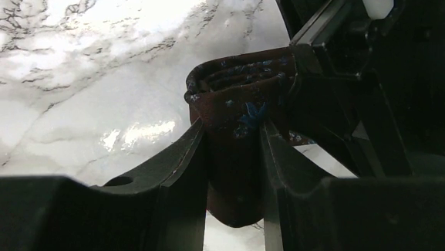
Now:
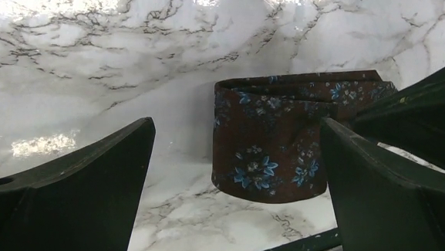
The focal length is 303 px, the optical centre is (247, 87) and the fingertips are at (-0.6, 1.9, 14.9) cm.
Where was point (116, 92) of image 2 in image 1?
[50, 93]
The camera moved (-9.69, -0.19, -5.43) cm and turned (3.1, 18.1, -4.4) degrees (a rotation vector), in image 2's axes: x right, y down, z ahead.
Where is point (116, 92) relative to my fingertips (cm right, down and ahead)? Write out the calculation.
Match in image 1: (50, 93)
Lens distortion: small
Without the rotation = (50, 93) rotated by (-3.1, -18.1, 4.4) degrees = (-130, 90)
Disparity in x = -130 − 116 = -246 px
Pixels from centre = -130 − 247 = -377 px
Depth = (focal length × move right − pixels from centre × move ahead) ÷ disparity = (303 × (-9.69) − (-377) × (-5.43)) ÷ (-246) = (-2936.07 − 2047.11) ÷ (-246) = -4983.18 ÷ (-246) = 20.3 cm
Right of the camera = (x − centre x) × depth ÷ focal length = (116 − 247) × 20.3 ÷ 303 = -8.8 cm
Down from the camera = (y − centre y) × depth ÷ focal length = (92 − 87) × 20.3 ÷ 303 = 0.3 cm
Offset = (right, down, depth) − fingertips = (-8.8, 0.3, 20.3) − (-0.6, 1.9, 14.9) = (-8.2, -1.6, 5.4) cm
Is that point where the fingertips would close? no
